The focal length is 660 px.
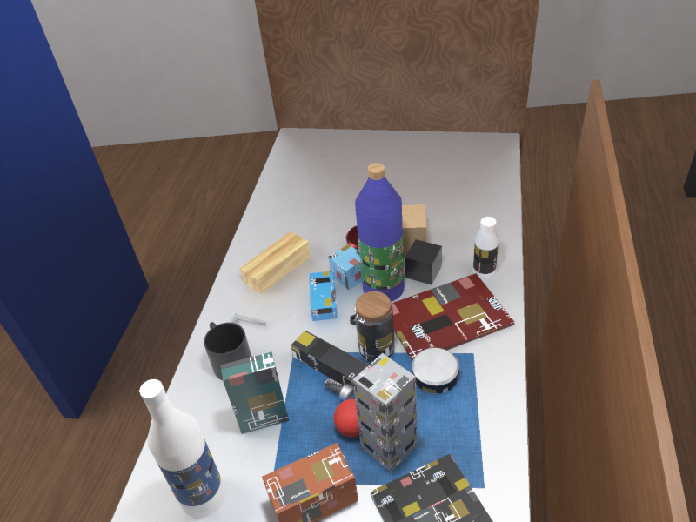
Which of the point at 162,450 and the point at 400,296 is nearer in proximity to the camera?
the point at 162,450

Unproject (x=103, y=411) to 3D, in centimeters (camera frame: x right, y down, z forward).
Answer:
(-86.6, 53.6, 235.0)

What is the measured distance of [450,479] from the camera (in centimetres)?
106.2

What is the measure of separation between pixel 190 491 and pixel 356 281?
1.855ft

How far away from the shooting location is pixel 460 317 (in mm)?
1314

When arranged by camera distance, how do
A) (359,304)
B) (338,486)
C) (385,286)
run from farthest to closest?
1. (385,286)
2. (359,304)
3. (338,486)

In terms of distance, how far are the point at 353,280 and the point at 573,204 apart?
2.524 ft

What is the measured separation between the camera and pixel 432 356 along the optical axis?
1219 mm

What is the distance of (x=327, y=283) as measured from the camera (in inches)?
54.31

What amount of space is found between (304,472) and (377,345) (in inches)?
11.26

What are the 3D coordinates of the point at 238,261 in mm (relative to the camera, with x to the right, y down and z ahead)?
(-247, 1, 1501)

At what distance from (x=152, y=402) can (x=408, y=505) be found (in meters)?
0.433

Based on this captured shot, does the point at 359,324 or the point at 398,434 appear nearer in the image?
the point at 398,434

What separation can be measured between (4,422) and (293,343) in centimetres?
161.3

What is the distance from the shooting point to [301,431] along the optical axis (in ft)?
3.831

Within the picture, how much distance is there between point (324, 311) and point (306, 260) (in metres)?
0.188

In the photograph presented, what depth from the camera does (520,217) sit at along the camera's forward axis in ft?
5.023

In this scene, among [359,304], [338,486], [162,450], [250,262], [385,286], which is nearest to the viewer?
[162,450]

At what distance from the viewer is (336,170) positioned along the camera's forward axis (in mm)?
1725

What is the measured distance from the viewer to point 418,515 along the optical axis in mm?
1024

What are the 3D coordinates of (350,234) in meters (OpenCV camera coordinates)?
(0.005, -0.059, 1.484)

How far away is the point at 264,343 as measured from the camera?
1321 millimetres
